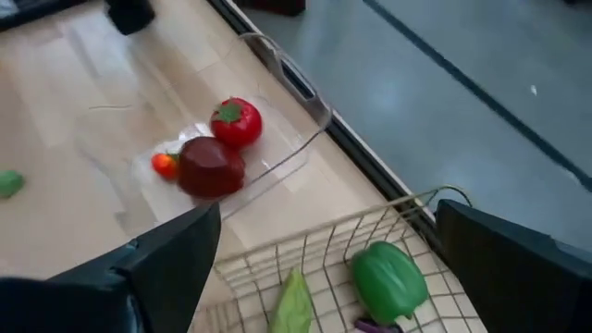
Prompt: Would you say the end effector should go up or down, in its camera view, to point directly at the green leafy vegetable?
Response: down

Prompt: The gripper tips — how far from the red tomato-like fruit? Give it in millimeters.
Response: 293 millimeters

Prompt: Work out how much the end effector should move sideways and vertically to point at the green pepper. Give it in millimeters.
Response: right 88 millimeters / down 168 millimeters

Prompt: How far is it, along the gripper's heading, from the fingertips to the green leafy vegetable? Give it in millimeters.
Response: 147 millimeters

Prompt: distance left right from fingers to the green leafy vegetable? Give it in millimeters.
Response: left 11 millimeters

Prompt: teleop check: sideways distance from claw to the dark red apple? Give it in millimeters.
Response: left 107 millimeters

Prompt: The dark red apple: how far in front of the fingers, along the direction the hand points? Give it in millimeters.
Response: 228 millimeters

